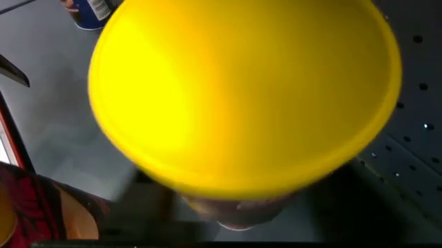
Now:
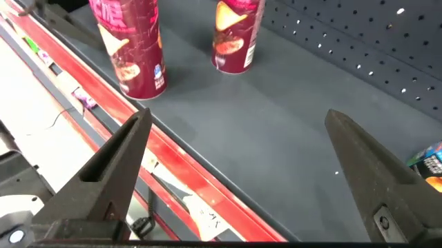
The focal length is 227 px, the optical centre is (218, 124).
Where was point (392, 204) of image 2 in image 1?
on the gripper
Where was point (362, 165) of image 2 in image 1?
on the gripper
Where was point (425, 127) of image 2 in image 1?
out of view
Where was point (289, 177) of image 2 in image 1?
out of view
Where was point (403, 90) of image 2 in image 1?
out of view
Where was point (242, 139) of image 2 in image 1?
out of view
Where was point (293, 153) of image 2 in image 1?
out of view
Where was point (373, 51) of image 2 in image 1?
out of view
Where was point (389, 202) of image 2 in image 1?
on the gripper
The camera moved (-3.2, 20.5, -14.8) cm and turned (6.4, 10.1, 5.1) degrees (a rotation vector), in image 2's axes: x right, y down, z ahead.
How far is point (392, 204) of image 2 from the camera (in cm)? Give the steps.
Same point in image 1: it moves with the camera, so can't triangulate
Depth by eye ≈ 7.2 cm
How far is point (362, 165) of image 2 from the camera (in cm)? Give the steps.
Same point in image 1: it moves with the camera, so can't triangulate
Depth by eye ≈ 8.8 cm
